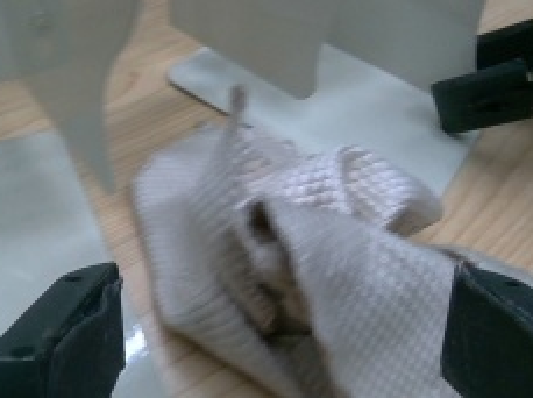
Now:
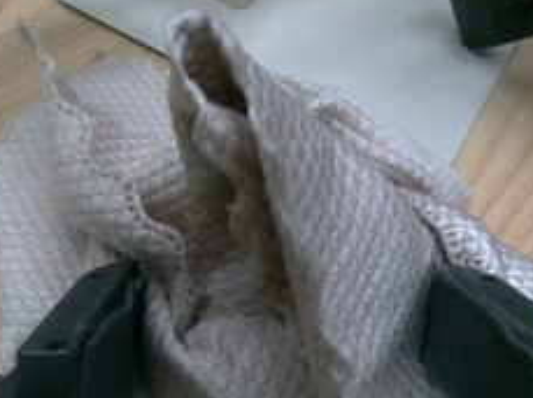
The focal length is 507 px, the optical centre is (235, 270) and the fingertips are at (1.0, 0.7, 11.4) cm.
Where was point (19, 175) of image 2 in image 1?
[160, 190]
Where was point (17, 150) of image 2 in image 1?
[157, 174]
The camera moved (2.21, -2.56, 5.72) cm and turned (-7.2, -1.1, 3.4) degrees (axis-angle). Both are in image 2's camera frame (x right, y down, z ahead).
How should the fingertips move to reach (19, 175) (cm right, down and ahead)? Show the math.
In image 1: (160, 190)
Lens distortion: small
With the camera's turn undone = (160, 190) rotated by (7.2, 1.1, -3.4) degrees = (161, 128)
Parallax in x = 161 - 19 = 142 px
Pixels from centre = 161 - 235 = -74 px
Depth = (focal length * move right - pixels from centre * move ahead) / parallax = (507 * 2.21 - (-74) * 5.72) / 142 = (1120.47 - (-423.28)) / 142 = 1543.75 / 142 = 10.9 cm
Right of the camera = (x - centre x) * depth / focal length = (19 - 235) * 10.9 / 507 = -4.6 cm
Down from the camera = (y - centre y) * depth / focal length = (175 - 270) * 10.9 / 507 = -2.0 cm
From the fingertips = (right, down, depth) - fingertips = (-4.6, -2.0, 10.9) - (1.0, 0.7, 11.4) = (-5.6, -2.7, -0.5) cm
Between the fingers? no
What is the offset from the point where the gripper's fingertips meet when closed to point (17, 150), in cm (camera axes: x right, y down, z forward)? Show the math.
In image 1: (157, 174)
Lens distortion: small
With the camera's turn undone = (157, 174) rotated by (7.2, 1.1, -3.4) degrees = (157, 111)
Parallax in x = 157 - 17 = 140 px
Pixels from centre = 157 - 235 = -78 px
Depth = (focal length * move right - pixels from centre * move ahead) / parallax = (507 * 2.21 - (-78) * 5.72) / 140 = (1120.47 - (-446.16)) / 140 = 1566.63 / 140 = 11.2 cm
Right of the camera = (x - centre x) * depth / focal length = (17 - 235) * 11.2 / 507 = -4.8 cm
Down from the camera = (y - centre y) * depth / focal length = (150 - 270) * 11.2 / 507 = -2.7 cm
From the fingertips = (right, down, depth) - fingertips = (-4.8, -2.7, 11.2) - (1.0, 0.7, 11.4) = (-5.8, -3.4, -0.2) cm
Between the fingers? no
